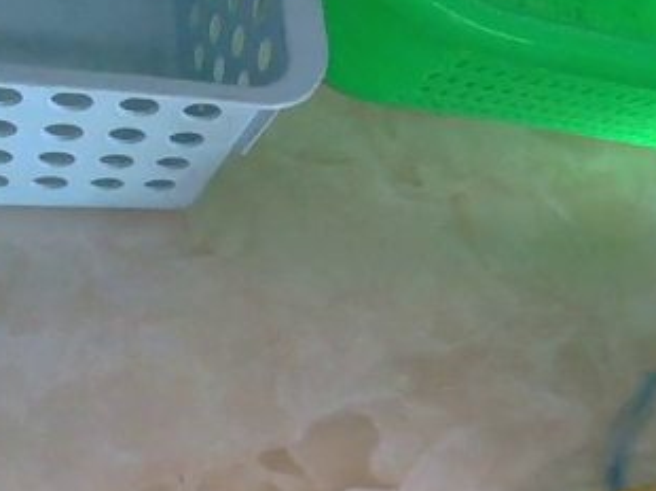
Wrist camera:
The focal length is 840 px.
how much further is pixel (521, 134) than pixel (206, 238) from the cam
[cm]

7.0 cm

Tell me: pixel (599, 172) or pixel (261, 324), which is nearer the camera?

Pixel (261, 324)

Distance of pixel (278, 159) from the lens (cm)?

29.0 cm

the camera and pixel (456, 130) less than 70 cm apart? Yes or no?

Yes

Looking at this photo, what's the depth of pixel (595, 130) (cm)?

33.2 cm

